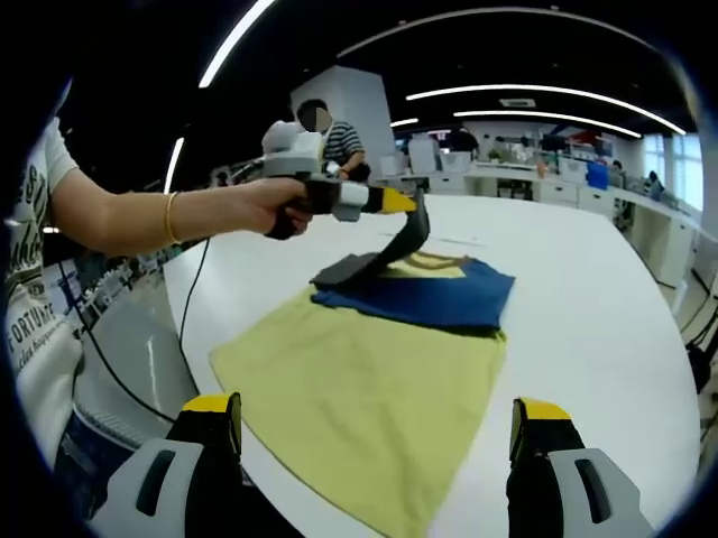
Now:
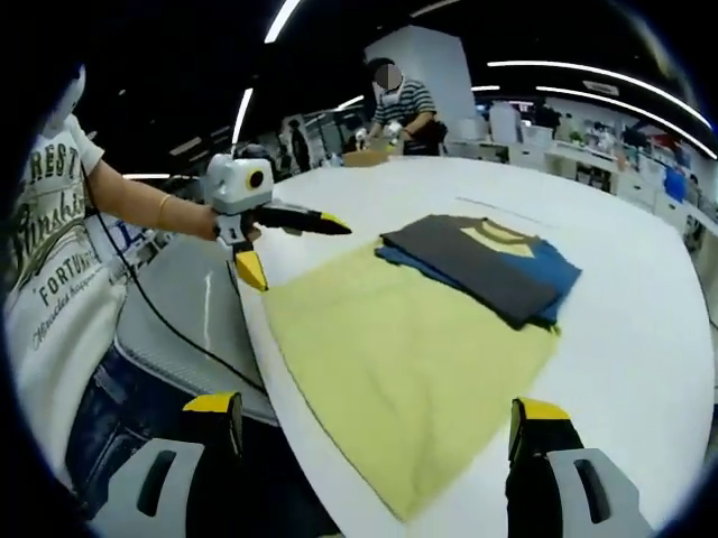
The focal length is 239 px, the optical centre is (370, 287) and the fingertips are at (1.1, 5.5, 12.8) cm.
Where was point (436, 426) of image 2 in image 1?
[410, 450]
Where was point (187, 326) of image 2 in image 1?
[140, 390]
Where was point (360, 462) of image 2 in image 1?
[345, 501]
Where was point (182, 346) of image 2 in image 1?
[139, 412]
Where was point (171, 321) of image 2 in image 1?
[126, 383]
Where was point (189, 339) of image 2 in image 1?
[144, 402]
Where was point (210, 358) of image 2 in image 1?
[167, 422]
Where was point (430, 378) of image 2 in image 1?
[390, 407]
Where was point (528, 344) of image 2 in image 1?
[479, 356]
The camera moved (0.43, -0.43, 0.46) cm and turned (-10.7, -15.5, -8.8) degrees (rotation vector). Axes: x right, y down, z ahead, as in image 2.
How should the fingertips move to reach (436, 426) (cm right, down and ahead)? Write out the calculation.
Match in image 1: (410, 450)
Lens distortion: too large to triangulate
Estimated depth ≈ 16.7 cm
Right of the camera ≈ 5.4 cm
Down from the camera ≈ 11.4 cm
From the fingertips = (right, down, depth) − fingertips = (5.4, 11.4, 16.7) − (1.1, 5.5, 12.8) = (4.3, 5.9, 3.9) cm
Between the fingers? no
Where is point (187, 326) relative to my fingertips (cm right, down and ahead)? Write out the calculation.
Match in image 1: (140, 390)
Lens distortion: too large to triangulate
Estimated depth ≈ 21.8 cm
Right of the camera ≈ -21.6 cm
Down from the camera ≈ 4.6 cm
From the fingertips = (right, down, depth) − fingertips = (-21.6, 4.6, 21.8) − (1.1, 5.5, 12.8) = (-22.7, -0.9, 9.0) cm
Between the fingers? no
